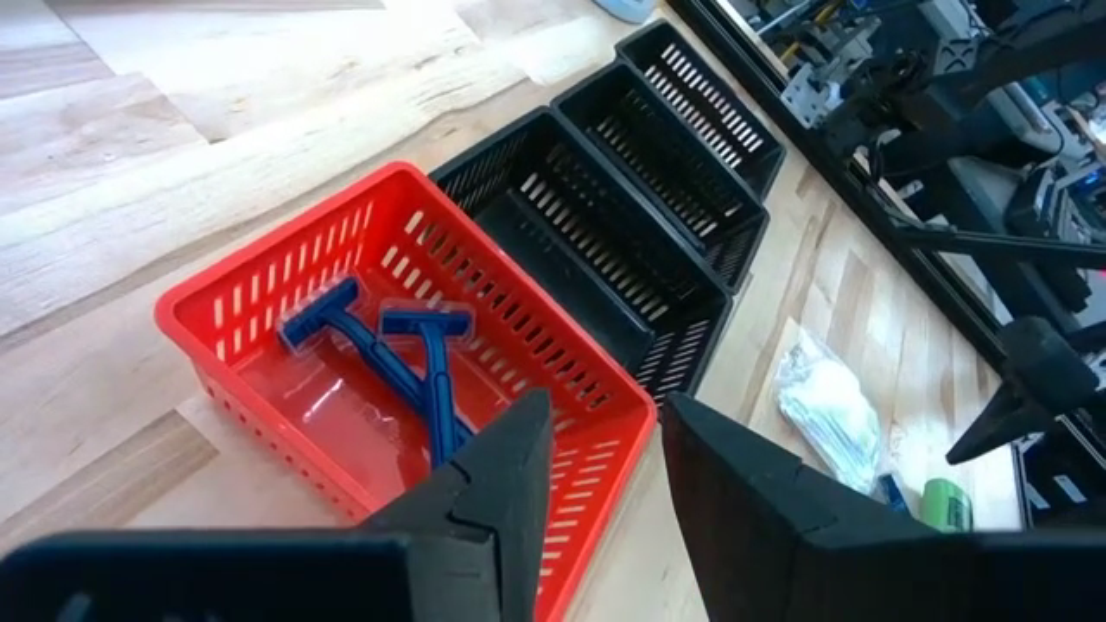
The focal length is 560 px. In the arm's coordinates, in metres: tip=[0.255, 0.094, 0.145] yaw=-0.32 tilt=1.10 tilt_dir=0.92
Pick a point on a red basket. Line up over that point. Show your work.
Red basket: at (398, 374)
Going straight down, the gripper lands at: (376, 567)
Gap right in the picture ≈ -0.012 m (as if seen from straight overhead; perspective puts the point's pixel right of the landing spot)
Gap up in the picture ≈ 0.068 m
Picture right, in the arm's axes = (cos(yaw), sin(yaw)) = (cos(-0.32), sin(-0.32)) = (0.949, -0.315)
Picture up, in the arm's axes = (-sin(yaw), cos(yaw)) = (0.315, 0.949)
Move = gap right * picture right + gap up * picture up = -0.012 * (0.949, -0.315) + 0.068 * (0.315, 0.949) = (0.010, 0.068) m
Target = tip + move = (0.255, 0.094) + (0.010, 0.068) = (0.265, 0.162) m
Distance to move = sqrt(0.010^2 + 0.068^2) = 0.069 m
Already lined up (within 0.02 m)? 0.069 >= 0.02, so no
